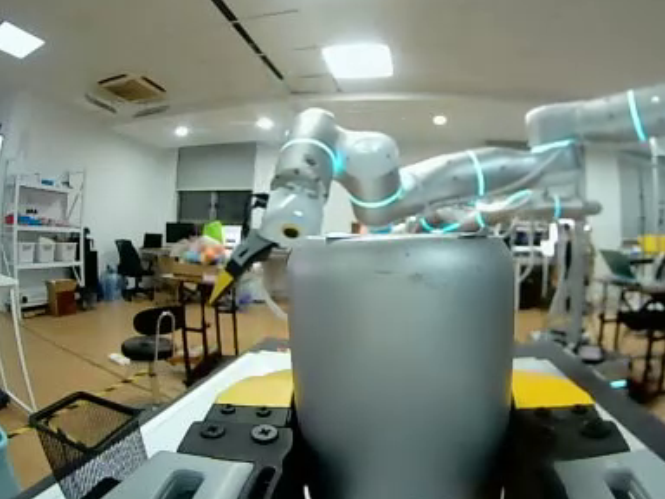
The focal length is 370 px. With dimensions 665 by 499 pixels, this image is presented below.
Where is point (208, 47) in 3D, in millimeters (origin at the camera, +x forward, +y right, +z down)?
(2797, -1196, -1729)

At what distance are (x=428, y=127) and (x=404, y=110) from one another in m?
0.69

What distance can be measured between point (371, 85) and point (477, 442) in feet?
13.16

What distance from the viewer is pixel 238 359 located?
2.252 feet

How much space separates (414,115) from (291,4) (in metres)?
2.40

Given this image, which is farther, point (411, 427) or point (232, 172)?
point (232, 172)

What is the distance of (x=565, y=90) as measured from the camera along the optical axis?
121.21 inches

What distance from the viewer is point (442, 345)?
6.6 centimetres

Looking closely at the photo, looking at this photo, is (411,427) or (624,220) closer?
(411,427)

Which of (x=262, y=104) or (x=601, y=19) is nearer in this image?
(x=601, y=19)

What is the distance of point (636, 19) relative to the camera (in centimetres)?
158.1

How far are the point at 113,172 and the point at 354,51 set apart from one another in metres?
3.97

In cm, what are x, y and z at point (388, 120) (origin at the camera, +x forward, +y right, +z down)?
(439.3, 67.8, -162.8)

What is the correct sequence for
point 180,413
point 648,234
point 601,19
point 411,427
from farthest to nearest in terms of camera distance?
point 648,234
point 601,19
point 180,413
point 411,427

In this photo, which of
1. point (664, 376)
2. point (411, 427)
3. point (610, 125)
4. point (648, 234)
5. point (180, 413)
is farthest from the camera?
point (648, 234)

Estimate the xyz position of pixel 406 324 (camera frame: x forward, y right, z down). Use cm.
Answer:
(6.7, 1.3, 1.4)

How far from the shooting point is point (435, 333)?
0.07 metres

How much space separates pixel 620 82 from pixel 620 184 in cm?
203.3

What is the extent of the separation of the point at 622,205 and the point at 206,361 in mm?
5430

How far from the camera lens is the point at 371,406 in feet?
0.23

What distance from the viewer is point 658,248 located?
3.08 m

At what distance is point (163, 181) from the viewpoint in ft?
18.64

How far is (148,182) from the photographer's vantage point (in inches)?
211.64
